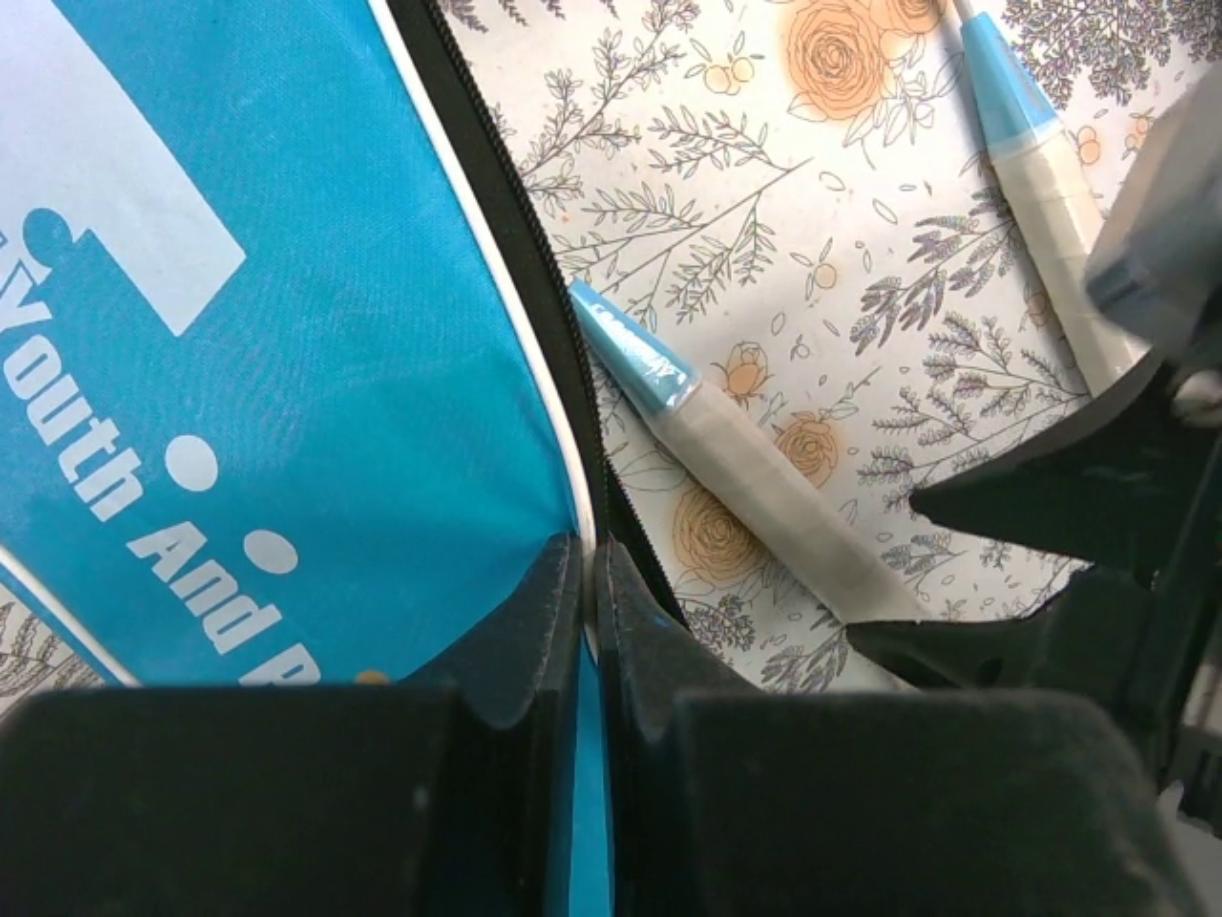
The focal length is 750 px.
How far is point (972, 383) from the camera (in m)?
0.293
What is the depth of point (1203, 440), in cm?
15.6
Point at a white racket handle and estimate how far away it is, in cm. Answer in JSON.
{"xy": [711, 434], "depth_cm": 24.1}
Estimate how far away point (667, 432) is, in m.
0.241
